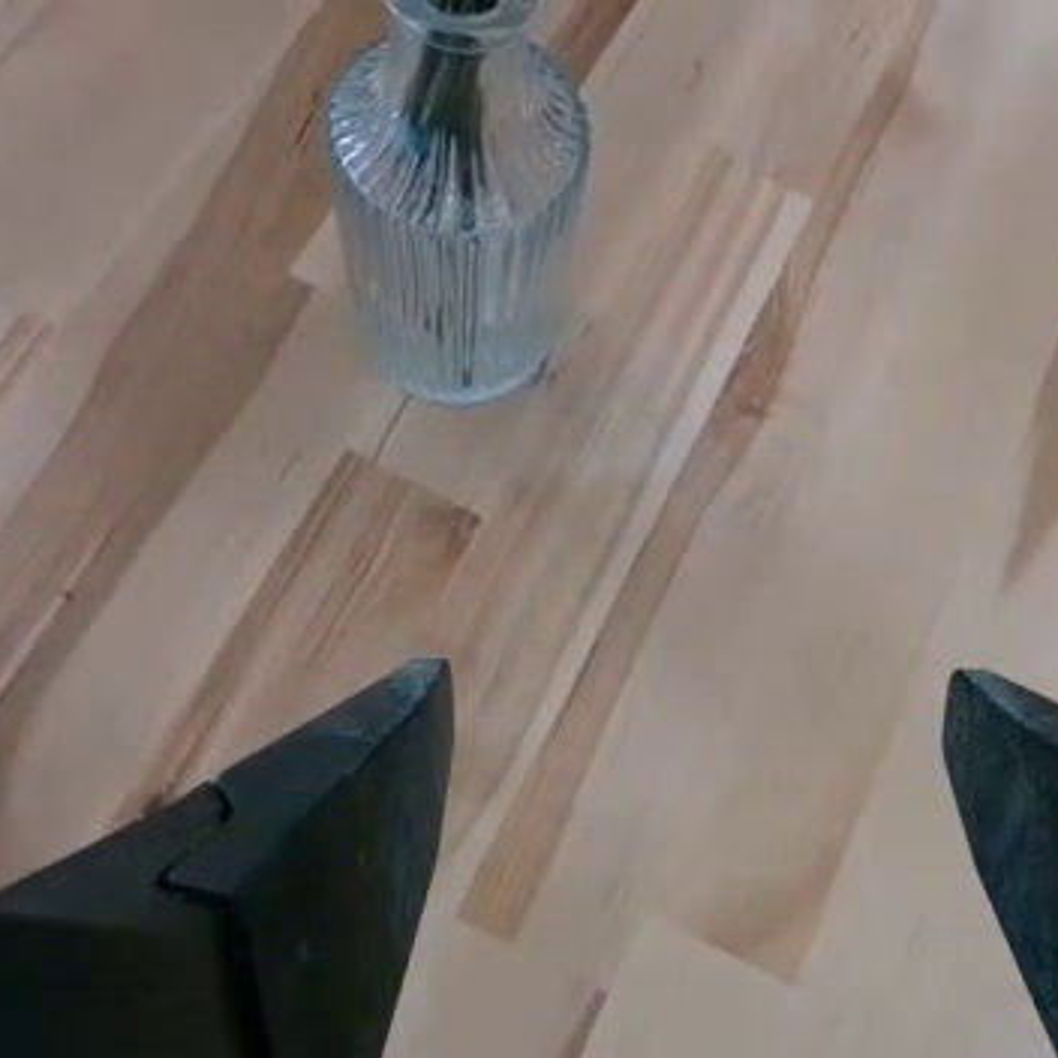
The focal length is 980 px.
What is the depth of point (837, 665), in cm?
28.2
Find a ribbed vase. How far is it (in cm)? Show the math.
Position in the image: (458, 208)
Endpoints: (338, 202), (581, 202)
Size in the image = 581 - 338 = 243 px
Real size ~ 5.5 cm
Depth = focal length * real size / size in the image = 980 * 5.5 / 243 = 22.2 cm
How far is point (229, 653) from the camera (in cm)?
25.8
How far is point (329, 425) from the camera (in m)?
0.280
